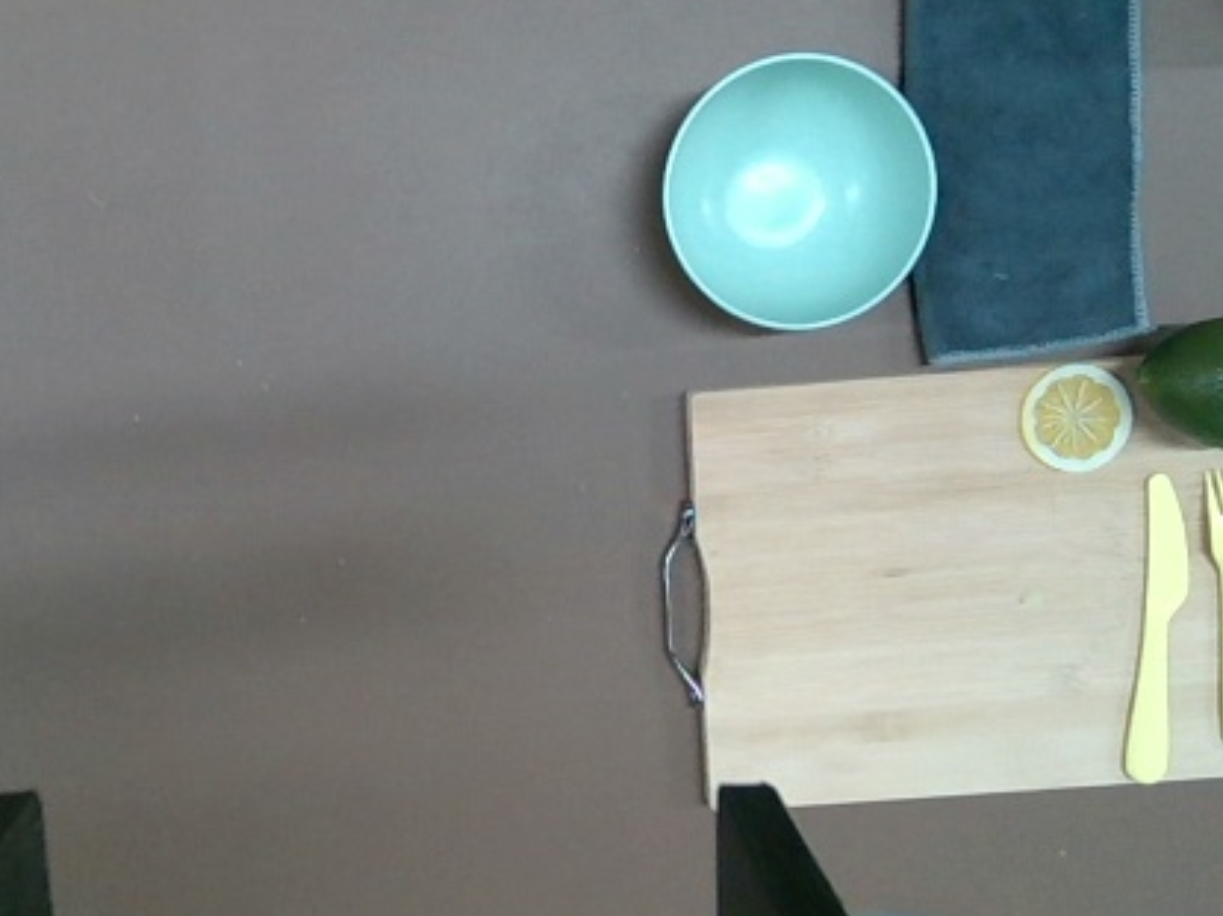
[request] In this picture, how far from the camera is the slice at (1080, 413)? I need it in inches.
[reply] 23.6 in
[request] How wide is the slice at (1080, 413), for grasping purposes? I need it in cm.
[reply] 5.7 cm
